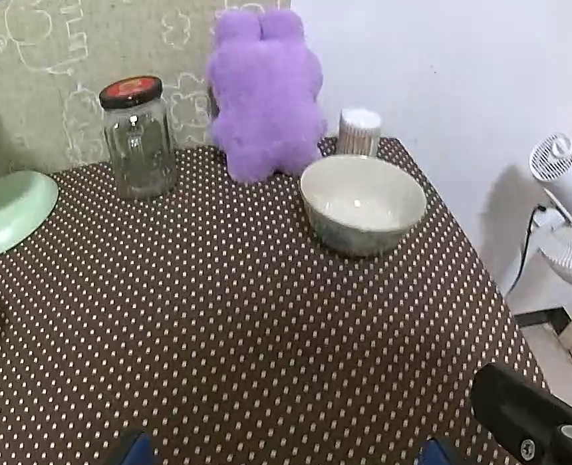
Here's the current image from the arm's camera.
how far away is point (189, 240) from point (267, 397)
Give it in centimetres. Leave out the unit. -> 20.0
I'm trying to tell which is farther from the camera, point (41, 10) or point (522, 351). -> point (41, 10)
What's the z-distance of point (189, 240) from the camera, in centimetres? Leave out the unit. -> 43.3
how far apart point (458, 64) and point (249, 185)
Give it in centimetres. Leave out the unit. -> 38.6
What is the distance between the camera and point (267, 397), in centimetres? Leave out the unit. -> 30.0
